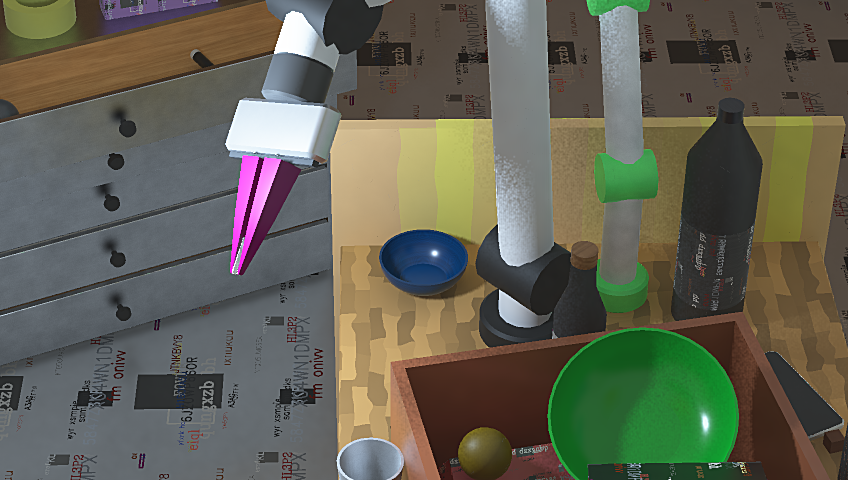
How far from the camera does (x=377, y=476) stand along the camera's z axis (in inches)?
91.27

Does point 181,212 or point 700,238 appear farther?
point 181,212

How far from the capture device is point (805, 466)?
217.3 centimetres

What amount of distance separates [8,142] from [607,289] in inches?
43.93

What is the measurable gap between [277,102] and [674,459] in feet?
1.84

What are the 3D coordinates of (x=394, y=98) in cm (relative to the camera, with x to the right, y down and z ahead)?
(-6.1, -29.2, 435.8)

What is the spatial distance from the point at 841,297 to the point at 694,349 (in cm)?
171.0

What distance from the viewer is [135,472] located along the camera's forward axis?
350.5cm

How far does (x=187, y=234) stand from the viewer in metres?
3.71

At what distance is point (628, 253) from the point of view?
100.98 inches

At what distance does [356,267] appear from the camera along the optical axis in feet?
8.76

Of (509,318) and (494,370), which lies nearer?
(494,370)

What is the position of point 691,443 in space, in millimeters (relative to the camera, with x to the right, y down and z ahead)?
(283, 215, 2231)

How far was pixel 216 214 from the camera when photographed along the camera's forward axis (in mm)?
3711

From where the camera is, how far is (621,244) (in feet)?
8.38

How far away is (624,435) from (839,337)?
450 mm

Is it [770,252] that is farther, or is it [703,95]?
[703,95]
